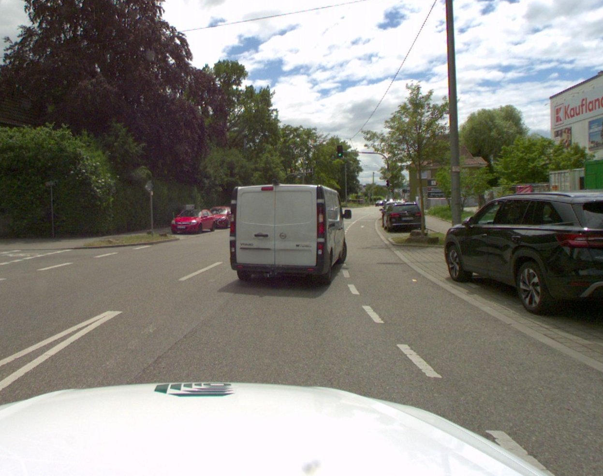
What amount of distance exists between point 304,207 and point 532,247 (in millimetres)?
3425

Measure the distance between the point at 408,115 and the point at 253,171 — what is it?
1238 inches

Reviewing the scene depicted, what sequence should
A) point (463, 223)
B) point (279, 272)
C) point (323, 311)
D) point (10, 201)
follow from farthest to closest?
point (10, 201), point (463, 223), point (279, 272), point (323, 311)

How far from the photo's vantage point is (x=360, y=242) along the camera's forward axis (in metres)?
19.4

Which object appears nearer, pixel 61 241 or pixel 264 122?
pixel 61 241

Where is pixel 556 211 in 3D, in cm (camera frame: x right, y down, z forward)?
(312, -36, 699)

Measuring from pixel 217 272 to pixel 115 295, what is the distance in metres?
3.08

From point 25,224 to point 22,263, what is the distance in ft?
29.6

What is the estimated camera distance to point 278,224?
8872 mm

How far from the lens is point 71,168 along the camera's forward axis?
21893mm

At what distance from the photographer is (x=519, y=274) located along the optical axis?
305 inches

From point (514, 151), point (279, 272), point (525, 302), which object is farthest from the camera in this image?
point (514, 151)

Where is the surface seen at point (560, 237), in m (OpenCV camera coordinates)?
(3.06, -0.04, 6.79)

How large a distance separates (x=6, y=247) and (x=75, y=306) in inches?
537

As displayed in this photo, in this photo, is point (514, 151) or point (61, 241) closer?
point (61, 241)

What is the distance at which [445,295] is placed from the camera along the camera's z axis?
8730 mm

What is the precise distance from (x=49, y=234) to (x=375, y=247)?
15.4 metres

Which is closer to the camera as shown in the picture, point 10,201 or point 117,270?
point 117,270

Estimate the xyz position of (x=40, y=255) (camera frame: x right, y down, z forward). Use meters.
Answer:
(-9.10, 0.67, 14.88)

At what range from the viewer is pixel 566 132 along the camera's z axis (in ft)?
172

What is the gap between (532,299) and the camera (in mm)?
7357

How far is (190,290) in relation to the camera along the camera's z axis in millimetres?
8277

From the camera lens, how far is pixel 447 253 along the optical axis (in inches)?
416
